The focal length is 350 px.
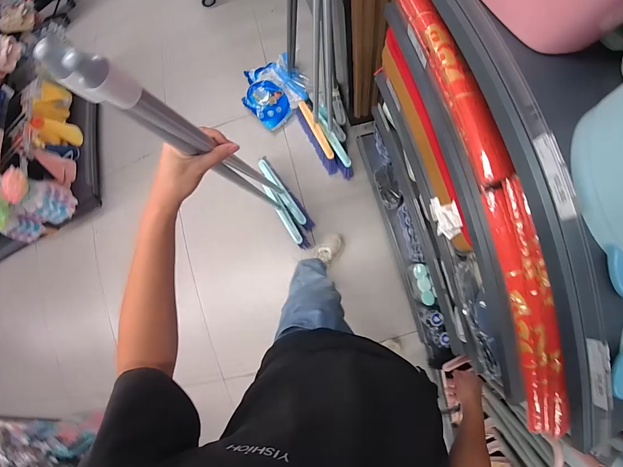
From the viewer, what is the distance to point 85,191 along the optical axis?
5.225 ft

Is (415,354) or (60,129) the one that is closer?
(415,354)

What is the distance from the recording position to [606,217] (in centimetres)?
27.8

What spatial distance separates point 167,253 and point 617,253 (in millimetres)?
569

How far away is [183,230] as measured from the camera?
1649 mm

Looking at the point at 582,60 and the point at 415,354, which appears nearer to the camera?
the point at 582,60

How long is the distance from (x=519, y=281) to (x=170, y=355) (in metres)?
0.53

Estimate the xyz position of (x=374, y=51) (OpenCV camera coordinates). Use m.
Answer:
(0.190, -0.584, 0.975)

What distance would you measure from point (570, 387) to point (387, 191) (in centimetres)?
103.5

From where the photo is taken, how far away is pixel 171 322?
1.421 ft

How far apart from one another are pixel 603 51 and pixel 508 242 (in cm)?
36.4

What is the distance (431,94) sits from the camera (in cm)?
58.6

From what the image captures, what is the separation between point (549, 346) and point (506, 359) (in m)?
0.12

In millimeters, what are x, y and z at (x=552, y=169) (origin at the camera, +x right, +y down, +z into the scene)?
(275, -76, 319)

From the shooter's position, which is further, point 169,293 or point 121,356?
point 169,293

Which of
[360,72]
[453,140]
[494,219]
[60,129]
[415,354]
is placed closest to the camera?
[494,219]

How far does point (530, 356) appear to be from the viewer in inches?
18.11

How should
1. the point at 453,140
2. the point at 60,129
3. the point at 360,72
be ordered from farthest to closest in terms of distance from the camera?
the point at 60,129 → the point at 360,72 → the point at 453,140

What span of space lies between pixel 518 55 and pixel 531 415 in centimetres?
60.5

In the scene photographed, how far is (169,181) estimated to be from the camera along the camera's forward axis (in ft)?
1.35

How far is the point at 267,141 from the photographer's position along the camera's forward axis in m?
1.63

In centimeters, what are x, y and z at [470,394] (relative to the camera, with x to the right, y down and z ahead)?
(32.8, 34.1, 61.0)

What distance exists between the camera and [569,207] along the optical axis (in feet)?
1.00
